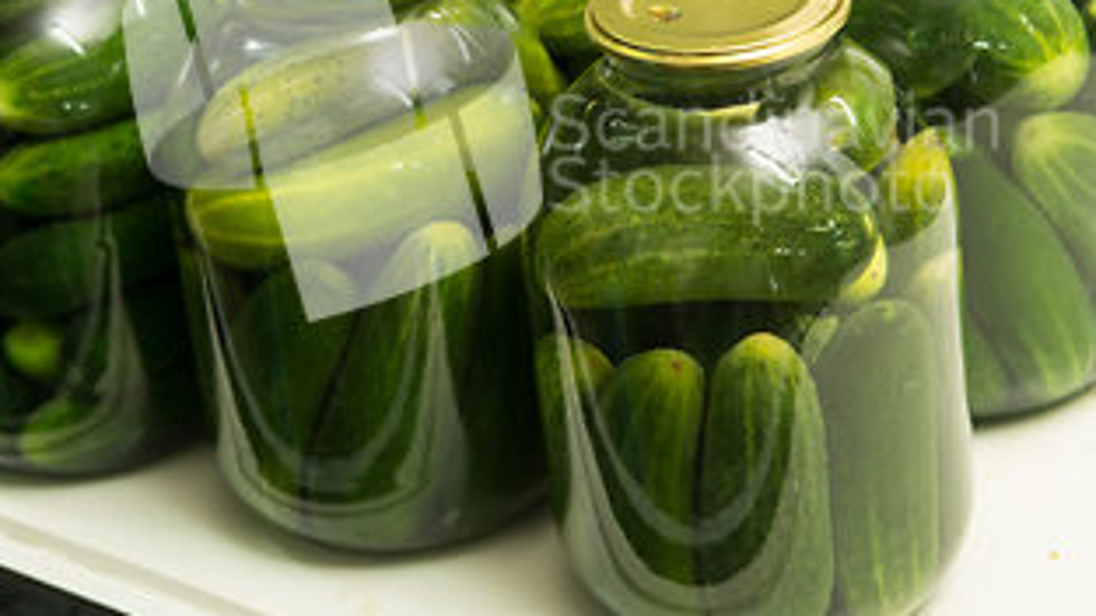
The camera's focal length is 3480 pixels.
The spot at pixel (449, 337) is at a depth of 1.24 m.
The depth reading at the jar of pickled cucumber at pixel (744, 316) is 1.14 m.
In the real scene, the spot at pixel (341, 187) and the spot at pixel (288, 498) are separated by 0.14 m, point to point.
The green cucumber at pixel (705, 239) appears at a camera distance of 1.14 m.
